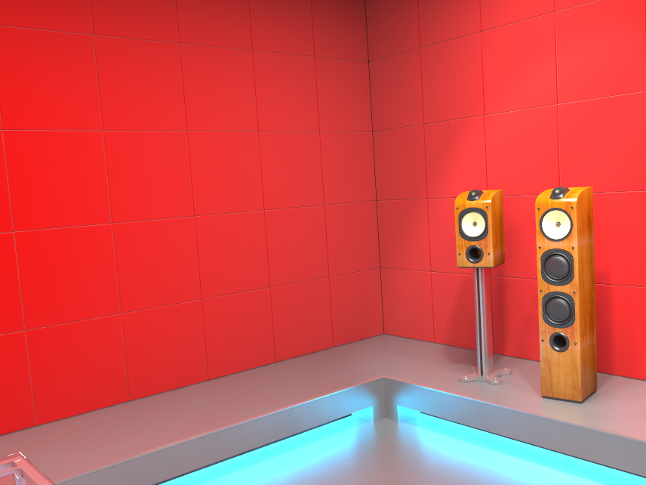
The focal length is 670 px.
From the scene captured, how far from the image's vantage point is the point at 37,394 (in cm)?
344

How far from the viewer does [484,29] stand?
4.06 meters

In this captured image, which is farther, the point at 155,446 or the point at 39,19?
the point at 39,19

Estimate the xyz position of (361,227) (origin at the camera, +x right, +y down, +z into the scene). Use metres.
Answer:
(0.28, -0.11, 4.85)

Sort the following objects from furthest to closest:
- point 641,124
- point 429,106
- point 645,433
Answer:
point 429,106
point 641,124
point 645,433

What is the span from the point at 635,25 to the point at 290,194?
222cm

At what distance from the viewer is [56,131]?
349cm

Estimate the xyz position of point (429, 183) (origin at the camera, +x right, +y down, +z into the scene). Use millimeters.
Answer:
(717, -400, 4520)

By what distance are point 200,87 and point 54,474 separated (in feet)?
7.45

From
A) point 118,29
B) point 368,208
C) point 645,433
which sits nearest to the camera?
point 645,433

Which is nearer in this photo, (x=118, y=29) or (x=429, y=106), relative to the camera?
(x=118, y=29)

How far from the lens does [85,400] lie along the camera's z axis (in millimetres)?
3601

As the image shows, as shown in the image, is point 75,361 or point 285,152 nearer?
point 75,361

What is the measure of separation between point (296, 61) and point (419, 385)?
2.24 m

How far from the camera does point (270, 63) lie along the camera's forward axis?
14.1 ft

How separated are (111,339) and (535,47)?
2.88 metres

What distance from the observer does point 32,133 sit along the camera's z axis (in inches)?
134

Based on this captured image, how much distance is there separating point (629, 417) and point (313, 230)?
2314 millimetres

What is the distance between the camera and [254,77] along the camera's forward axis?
4.24m

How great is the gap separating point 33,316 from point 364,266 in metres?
2.29

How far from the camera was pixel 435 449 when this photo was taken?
3408 millimetres

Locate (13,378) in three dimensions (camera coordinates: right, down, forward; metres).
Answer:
(-1.55, 0.68, 3.37)

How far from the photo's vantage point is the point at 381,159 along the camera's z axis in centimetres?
485
